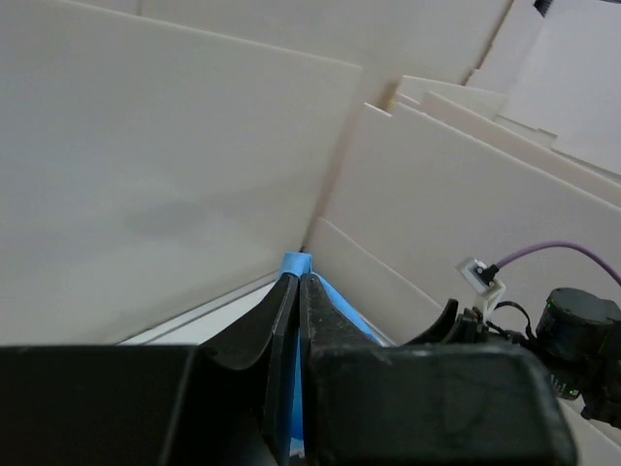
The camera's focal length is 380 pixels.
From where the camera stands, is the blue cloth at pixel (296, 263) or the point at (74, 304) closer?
Going with the blue cloth at pixel (296, 263).
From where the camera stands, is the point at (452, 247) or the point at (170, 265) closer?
Going with the point at (170, 265).
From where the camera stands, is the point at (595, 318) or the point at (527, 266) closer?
Going with the point at (595, 318).
